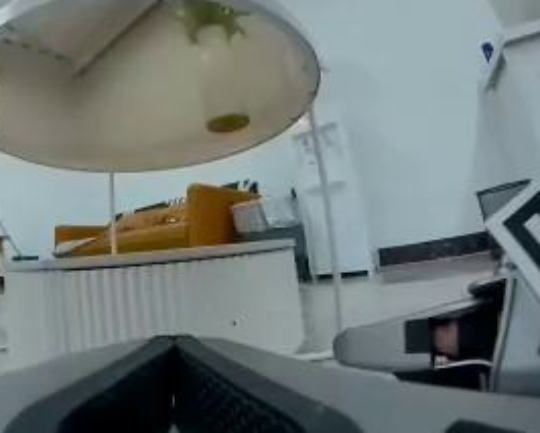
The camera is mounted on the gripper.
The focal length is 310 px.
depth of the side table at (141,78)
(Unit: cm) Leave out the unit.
35.3

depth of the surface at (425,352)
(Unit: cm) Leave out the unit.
17.9

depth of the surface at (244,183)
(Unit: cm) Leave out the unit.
203.1

